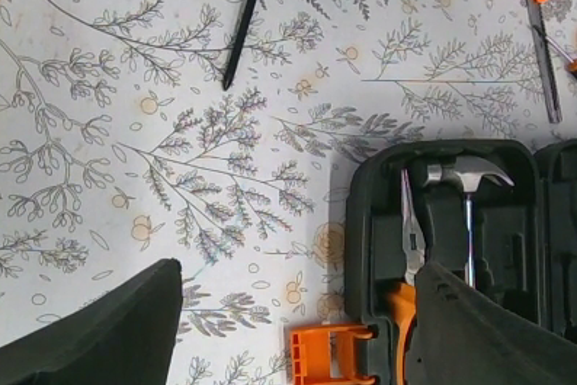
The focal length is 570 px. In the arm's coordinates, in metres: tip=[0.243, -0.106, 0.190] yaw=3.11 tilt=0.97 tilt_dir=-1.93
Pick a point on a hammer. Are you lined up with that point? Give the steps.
Hammer: at (467, 172)
Going straight down, the gripper lands at: (160, 238)
Error right in the picture ≈ 0.194 m
Error up in the picture ≈ 0.042 m
Picture right, in the arm's axes = (cos(yaw), sin(yaw)) = (cos(3.11), sin(3.11)) = (-1.000, 0.032)
Picture up, in the arm's axes = (-sin(yaw), cos(yaw)) = (-0.032, -1.000)
Move = error right × picture right + error up × picture up = 0.194 × (-1.000, 0.032) + 0.042 × (-0.032, -1.000) = (-0.195, -0.036) m
Goal = tip + move = (0.243, -0.106) + (-0.195, -0.036) = (0.048, -0.142) m
Distance to move = √((-0.195)² + (-0.036)²) = 0.198 m
Lined up (within 0.02 m)? 0.198 ≥ 0.02, so no
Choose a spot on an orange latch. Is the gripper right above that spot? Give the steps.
Orange latch: at (314, 345)
Going straight down, the gripper lands at: (160, 238)
Error right in the picture ≈ 0.092 m
Error up in the picture ≈ -0.066 m
Picture right, in the arm's axes = (cos(yaw), sin(yaw)) = (cos(3.11), sin(3.11)) = (-1.000, 0.032)
Picture up, in the arm's axes = (-sin(yaw), cos(yaw)) = (-0.032, -1.000)
Move = error right × picture right + error up × picture up = 0.092 × (-1.000, 0.032) + (-0.066) × (-0.032, -1.000) = (-0.090, 0.069) m
Goal = tip + move = (0.243, -0.106) + (-0.090, 0.069) = (0.153, -0.037) m
Distance to move = √((-0.090)² + 0.069²) = 0.113 m
Lined up (within 0.02 m)? 0.113 ≥ 0.02, so no
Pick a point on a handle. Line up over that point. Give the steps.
Handle: at (401, 298)
Going straight down, the gripper lands at: (160, 238)
Error right in the picture ≈ 0.143 m
Error up in the picture ≈ -0.037 m
Picture right, in the arm's axes = (cos(yaw), sin(yaw)) = (cos(3.11), sin(3.11)) = (-1.000, 0.032)
Picture up, in the arm's axes = (-sin(yaw), cos(yaw)) = (-0.032, -1.000)
Move = error right × picture right + error up × picture up = 0.143 × (-1.000, 0.032) + (-0.037) × (-0.032, -1.000) = (-0.142, 0.042) m
Goal = tip + move = (0.243, -0.106) + (-0.142, 0.042) = (0.101, -0.064) m
Distance to move = √((-0.142)² + 0.042²) = 0.148 m
Already lined up (within 0.02 m)? 0.148 ≥ 0.02, so no
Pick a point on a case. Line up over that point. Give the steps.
Case: at (576, 243)
Going straight down, the gripper lands at: (160, 238)
Error right in the picture ≈ 0.309 m
Error up in the picture ≈ -0.007 m
Picture right, in the arm's axes = (cos(yaw), sin(yaw)) = (cos(3.11), sin(3.11)) = (-1.000, 0.032)
Picture up, in the arm's axes = (-sin(yaw), cos(yaw)) = (-0.032, -1.000)
Move = error right × picture right + error up × picture up = 0.309 × (-1.000, 0.032) + (-0.007) × (-0.032, -1.000) = (-0.309, 0.017) m
Goal = tip + move = (0.243, -0.106) + (-0.309, 0.017) = (-0.066, -0.089) m
Distance to move = √((-0.309)² + 0.017²) = 0.309 m
Already lined up (within 0.02 m)? 0.309 ≥ 0.02, so no
